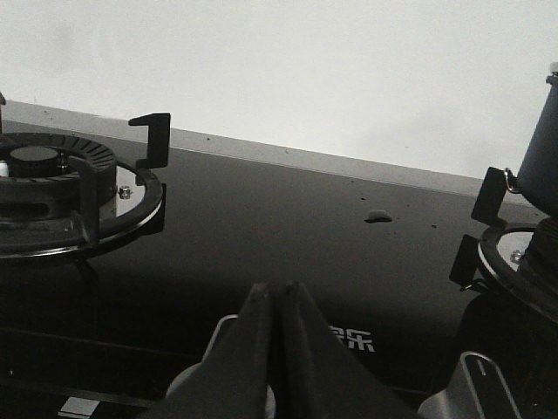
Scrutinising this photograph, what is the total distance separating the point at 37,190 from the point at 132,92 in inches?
11.94

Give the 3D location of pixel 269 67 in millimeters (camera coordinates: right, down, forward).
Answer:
(-12, -154, 532)

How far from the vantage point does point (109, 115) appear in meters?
0.566

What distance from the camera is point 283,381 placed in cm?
10.1

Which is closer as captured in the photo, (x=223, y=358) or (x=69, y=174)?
(x=223, y=358)

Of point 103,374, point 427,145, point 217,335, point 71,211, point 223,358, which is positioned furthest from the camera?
point 427,145

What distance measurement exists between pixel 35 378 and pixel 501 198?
35.6 centimetres

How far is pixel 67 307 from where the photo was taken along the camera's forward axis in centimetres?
22.9

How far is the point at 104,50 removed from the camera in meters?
0.534

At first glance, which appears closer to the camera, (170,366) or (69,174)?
(170,366)

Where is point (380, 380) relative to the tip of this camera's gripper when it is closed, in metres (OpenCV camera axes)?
(0.050, 0.059, 0.097)

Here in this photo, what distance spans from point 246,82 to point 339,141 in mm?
142

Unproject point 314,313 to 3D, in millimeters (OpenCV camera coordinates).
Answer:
(8, 27, 95)

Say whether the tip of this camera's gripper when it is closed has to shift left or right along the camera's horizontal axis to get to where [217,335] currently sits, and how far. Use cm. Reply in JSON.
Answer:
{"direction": "left", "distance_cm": 2.3}

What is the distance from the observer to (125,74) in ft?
1.785

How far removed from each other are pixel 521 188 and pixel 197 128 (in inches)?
15.27

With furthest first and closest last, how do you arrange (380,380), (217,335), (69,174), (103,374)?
1. (69,174)
2. (380,380)
3. (103,374)
4. (217,335)

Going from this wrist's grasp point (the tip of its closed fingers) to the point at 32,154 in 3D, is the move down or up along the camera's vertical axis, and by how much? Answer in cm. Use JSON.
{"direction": "up", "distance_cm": 6.0}

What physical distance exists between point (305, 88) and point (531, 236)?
0.982 ft

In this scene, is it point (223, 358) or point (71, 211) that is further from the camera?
point (71, 211)

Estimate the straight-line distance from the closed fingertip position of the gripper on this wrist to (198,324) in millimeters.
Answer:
128

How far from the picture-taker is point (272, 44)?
0.522 m

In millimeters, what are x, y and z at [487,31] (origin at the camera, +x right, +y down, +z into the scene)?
(242, -186, 505)

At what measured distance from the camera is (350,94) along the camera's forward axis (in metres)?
0.540

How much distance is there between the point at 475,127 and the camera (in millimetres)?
548

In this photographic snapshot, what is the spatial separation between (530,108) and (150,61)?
18.63 inches

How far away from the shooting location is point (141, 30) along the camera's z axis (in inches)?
20.56
